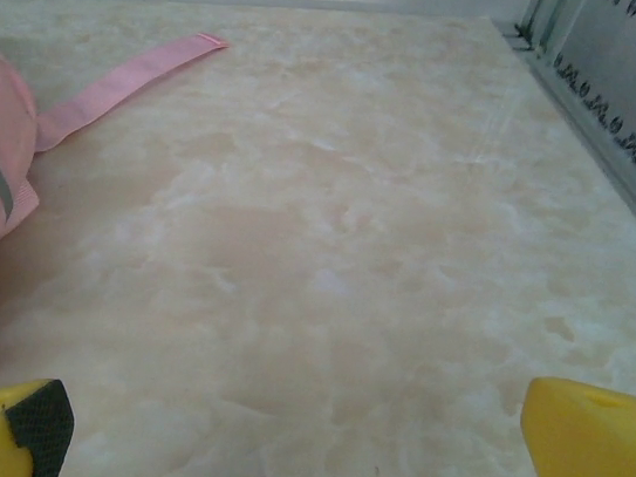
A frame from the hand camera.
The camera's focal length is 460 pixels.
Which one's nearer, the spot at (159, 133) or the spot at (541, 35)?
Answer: The spot at (159, 133).
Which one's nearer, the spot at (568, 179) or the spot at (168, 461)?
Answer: The spot at (168, 461).
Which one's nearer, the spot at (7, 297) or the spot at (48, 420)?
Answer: The spot at (48, 420).
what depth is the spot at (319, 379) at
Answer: 19.0 centimetres.
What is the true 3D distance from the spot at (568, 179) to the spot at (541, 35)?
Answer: 26.9 centimetres.
